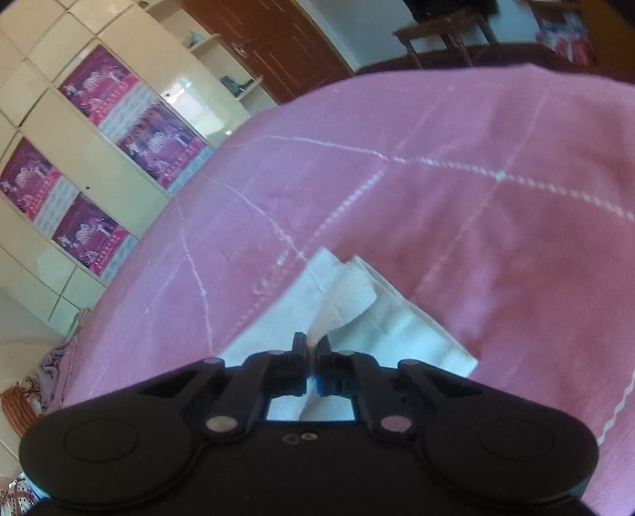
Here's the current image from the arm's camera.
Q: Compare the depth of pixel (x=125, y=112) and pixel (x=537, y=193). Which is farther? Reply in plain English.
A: That's pixel (x=125, y=112).
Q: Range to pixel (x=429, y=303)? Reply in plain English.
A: The depth is 0.18 metres.
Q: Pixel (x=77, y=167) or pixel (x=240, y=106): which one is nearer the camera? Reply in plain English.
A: It looks like pixel (x=77, y=167) is nearer.
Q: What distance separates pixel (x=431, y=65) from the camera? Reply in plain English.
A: Roughly 1.54 metres from the viewpoint.
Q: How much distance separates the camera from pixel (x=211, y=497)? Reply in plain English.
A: 0.04 metres or so.
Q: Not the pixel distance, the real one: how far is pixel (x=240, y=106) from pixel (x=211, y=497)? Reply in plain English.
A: approx 2.03 metres
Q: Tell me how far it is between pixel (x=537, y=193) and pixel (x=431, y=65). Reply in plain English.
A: roughly 2.02 metres
